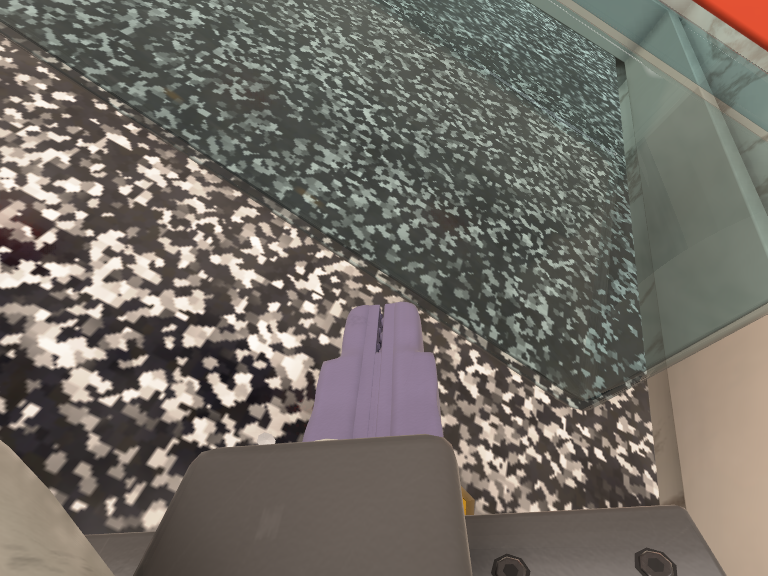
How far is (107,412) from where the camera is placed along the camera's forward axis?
5.71 inches

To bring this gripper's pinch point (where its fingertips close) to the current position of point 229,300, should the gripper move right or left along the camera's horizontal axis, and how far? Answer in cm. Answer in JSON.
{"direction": "left", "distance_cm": 6.1}

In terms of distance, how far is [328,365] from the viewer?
0.123 meters

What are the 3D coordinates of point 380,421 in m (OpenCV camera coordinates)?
(-0.001, 0.029, 0.103)

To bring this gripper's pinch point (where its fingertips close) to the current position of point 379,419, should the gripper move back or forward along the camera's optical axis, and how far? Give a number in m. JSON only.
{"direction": "back", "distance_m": 0.054}

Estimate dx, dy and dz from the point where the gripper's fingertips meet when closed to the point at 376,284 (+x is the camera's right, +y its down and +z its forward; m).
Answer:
(-0.005, -0.019, 0.062)

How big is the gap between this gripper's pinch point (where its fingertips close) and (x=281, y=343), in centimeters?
4.8

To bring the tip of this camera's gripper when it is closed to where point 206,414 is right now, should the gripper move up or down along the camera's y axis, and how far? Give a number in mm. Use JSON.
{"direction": "down", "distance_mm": 25}

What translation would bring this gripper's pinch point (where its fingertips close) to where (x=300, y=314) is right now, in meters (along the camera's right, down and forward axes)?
(-0.035, -0.006, 0.036)

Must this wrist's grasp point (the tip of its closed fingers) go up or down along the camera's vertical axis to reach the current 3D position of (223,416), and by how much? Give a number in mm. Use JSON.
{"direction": "down", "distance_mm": 26}

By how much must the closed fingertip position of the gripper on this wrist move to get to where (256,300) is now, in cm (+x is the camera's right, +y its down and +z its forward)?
(-5.2, -1.2, 3.2)

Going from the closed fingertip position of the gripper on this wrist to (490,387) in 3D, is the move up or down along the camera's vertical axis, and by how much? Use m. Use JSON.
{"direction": "down", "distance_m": 0.027}

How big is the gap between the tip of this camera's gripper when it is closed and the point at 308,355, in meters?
0.042

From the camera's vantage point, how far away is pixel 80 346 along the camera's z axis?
15.3cm

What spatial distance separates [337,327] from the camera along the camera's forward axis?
0.646 ft

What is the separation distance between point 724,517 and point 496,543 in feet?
0.998

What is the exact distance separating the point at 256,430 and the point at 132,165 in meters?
0.128

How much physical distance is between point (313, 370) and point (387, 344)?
6.1 centimetres

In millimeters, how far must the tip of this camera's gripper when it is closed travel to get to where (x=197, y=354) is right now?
68

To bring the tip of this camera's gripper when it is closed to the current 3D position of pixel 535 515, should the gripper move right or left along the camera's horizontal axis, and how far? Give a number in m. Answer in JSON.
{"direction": "right", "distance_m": 0.020}
